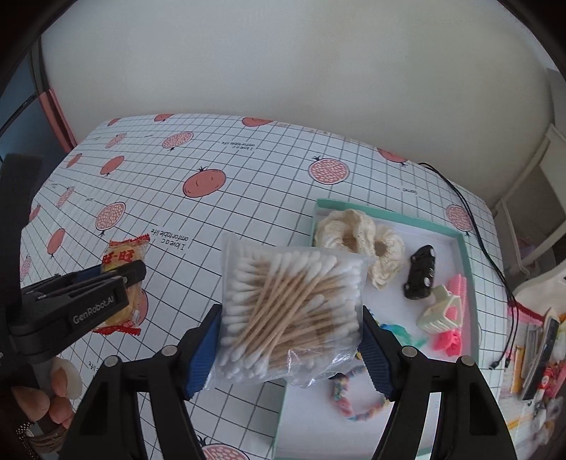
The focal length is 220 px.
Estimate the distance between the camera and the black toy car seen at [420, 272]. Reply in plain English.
The camera depth at the black toy car seen at [420, 272] is 217 millimeters.
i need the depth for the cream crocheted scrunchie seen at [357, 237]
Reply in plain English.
The camera sees the cream crocheted scrunchie seen at [357, 237] at a depth of 209 millimeters.
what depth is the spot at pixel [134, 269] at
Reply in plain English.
The camera depth at the spot at pixel [134, 269] is 148 millimeters.
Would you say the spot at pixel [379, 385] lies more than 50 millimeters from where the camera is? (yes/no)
yes
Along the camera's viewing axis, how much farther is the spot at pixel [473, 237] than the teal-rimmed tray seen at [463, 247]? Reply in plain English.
The depth of the spot at pixel [473, 237] exceeds that of the teal-rimmed tray seen at [463, 247] by 45 millimeters.
